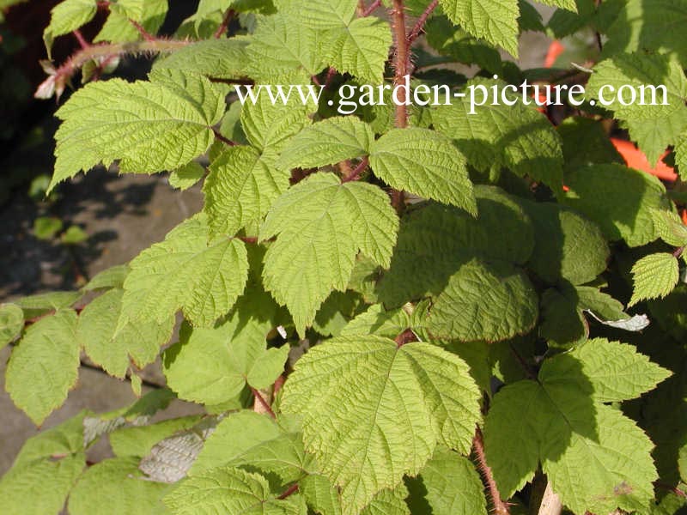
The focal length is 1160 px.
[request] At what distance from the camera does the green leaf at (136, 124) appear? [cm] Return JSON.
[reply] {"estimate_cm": 57.8}
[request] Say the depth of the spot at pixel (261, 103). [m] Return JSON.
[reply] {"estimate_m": 0.589}
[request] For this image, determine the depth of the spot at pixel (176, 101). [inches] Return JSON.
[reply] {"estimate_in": 23.1}
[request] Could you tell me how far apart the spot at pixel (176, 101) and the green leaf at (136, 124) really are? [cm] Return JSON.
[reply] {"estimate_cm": 2.4}
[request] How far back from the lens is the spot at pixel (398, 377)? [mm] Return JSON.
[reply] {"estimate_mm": 538}
